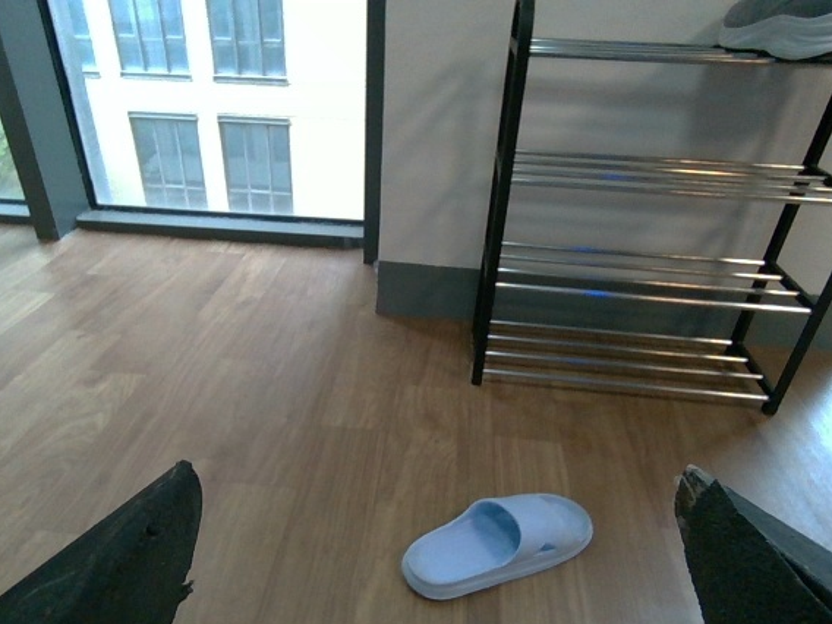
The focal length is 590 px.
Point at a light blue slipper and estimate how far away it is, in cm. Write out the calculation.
Location: (509, 538)
Endpoints: (402, 568), (585, 512)
Size in the image = sqrt((585 - 402)^2 + (568 - 512)^2) = 191 px
True size ≈ 24.1 cm
Depth = focal length * true size / size in the image = 590 * 24.1 / 191 = 74.4 cm
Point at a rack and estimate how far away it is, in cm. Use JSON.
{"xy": [516, 344], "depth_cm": 113.8}
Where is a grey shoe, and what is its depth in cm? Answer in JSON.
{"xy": [796, 30], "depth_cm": 69.2}
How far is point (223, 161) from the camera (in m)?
1.678
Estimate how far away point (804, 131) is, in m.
0.938
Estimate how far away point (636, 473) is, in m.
0.817
